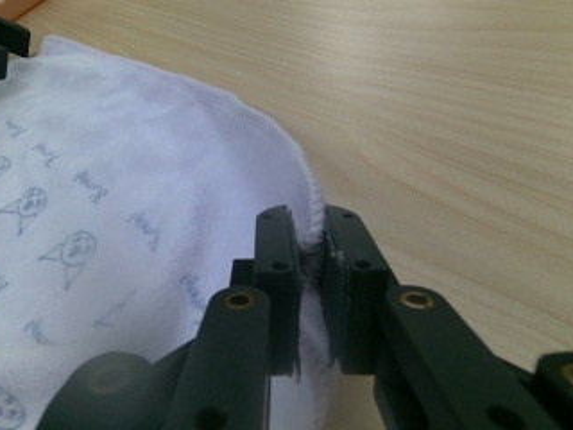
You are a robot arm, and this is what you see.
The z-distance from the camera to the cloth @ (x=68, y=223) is 18.2 cm.
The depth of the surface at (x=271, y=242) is 8.8 cm.
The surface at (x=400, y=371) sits 6.8 cm from the camera.
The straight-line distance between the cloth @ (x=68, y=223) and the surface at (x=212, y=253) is 8.1 cm.
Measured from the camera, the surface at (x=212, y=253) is 15.3 cm away.
